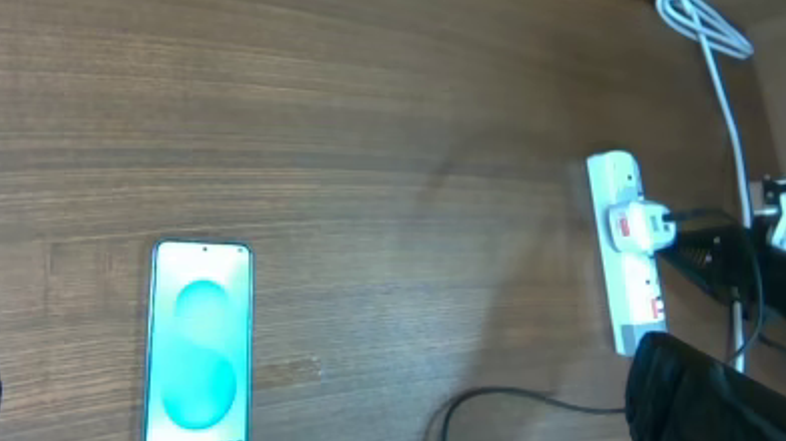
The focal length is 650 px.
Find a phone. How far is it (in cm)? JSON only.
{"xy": [203, 271], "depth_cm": 44.4}
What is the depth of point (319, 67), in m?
0.545
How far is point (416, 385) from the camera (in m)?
0.515
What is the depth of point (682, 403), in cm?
8.2
